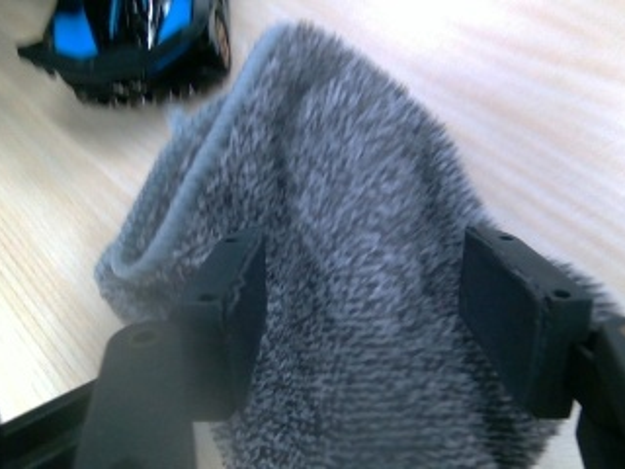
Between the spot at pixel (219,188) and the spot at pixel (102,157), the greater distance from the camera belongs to the spot at pixel (102,157).
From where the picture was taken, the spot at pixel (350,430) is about ten centimetres away.
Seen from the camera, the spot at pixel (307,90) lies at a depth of sixteen centimetres.
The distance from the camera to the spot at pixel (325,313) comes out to twelve centimetres.
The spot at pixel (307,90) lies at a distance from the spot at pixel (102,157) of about eight centimetres.
